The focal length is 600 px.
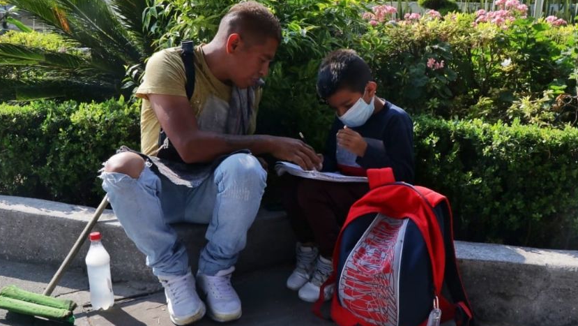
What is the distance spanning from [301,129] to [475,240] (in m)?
1.09

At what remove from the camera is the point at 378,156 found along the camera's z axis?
8.82ft

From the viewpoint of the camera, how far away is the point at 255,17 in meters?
2.63

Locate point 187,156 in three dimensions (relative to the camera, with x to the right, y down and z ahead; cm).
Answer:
(-44, -3, 257)

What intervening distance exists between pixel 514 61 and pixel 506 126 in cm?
118

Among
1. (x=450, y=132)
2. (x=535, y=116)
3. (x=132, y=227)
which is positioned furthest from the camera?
(x=535, y=116)

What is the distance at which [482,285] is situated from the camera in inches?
104

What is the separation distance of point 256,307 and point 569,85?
8.16ft

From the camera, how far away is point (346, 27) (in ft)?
11.3

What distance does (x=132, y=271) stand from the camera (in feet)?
9.80

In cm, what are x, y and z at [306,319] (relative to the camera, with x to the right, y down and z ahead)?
(8, 70, 267)

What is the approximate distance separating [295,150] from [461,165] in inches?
33.8

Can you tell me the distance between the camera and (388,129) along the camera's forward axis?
2.73 metres

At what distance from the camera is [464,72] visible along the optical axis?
3.99 meters

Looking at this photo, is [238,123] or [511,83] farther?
[511,83]

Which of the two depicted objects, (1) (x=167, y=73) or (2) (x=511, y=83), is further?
(2) (x=511, y=83)

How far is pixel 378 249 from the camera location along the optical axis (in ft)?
7.91

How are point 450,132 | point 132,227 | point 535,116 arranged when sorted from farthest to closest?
1. point 535,116
2. point 450,132
3. point 132,227

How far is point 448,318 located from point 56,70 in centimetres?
333

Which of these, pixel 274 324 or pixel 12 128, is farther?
pixel 12 128

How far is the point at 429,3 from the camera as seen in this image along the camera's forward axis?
44.9 feet

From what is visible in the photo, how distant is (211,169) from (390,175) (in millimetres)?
778

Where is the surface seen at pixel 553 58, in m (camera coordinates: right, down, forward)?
(1.71, -0.67, 3.87)
